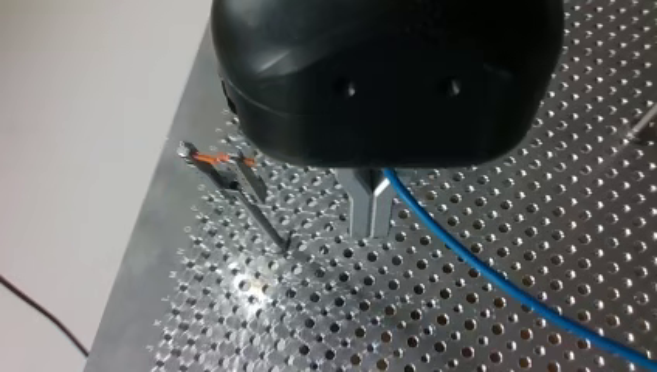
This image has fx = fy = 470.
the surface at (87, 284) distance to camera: 16.1 in
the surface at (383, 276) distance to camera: 14.8 in
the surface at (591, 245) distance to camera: 14.4 in
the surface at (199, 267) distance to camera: 15.6 in
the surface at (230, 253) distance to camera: 15.7 in
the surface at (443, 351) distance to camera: 13.8 in
